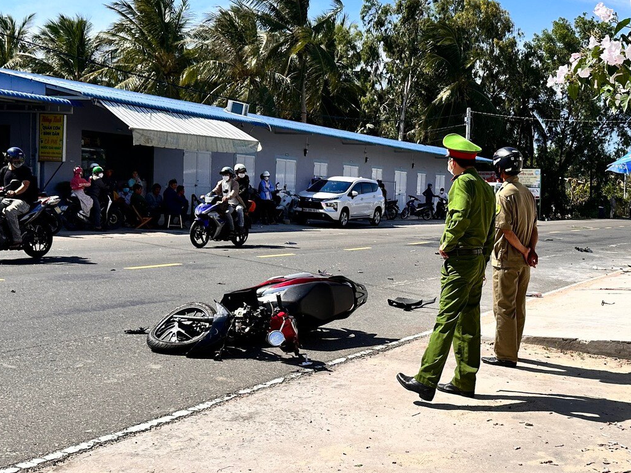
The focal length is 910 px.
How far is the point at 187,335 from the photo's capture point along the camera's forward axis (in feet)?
25.2

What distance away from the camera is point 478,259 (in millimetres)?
6240

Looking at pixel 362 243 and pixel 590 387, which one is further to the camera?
pixel 362 243

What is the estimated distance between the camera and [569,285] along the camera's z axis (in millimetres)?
14520

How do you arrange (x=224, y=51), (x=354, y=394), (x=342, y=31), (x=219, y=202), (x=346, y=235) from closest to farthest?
(x=354, y=394) → (x=219, y=202) → (x=346, y=235) → (x=224, y=51) → (x=342, y=31)

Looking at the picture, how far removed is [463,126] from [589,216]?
13.8m

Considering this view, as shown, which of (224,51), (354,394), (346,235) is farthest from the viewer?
(224,51)

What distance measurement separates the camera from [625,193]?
60707 millimetres

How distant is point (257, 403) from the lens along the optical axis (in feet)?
20.1

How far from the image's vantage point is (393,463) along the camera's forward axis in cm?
487

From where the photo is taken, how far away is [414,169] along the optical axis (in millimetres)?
45280

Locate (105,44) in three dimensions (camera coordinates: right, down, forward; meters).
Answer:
(-9.02, -8.37, 41.20)

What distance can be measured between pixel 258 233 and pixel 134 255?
8860 mm

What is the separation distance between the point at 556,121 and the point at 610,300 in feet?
143

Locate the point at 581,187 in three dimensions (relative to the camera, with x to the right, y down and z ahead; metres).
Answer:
(17.73, -3.29, 59.16)

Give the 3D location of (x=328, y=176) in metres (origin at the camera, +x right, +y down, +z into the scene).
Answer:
(0.57, -2.53, 38.24)

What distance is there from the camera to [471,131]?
153 feet

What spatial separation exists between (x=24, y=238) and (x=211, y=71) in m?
27.3

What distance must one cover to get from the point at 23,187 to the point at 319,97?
28.9 metres

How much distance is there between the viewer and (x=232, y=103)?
33.3 m

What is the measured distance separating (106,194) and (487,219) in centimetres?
1912

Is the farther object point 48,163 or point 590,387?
point 48,163

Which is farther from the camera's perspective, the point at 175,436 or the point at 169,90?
the point at 169,90
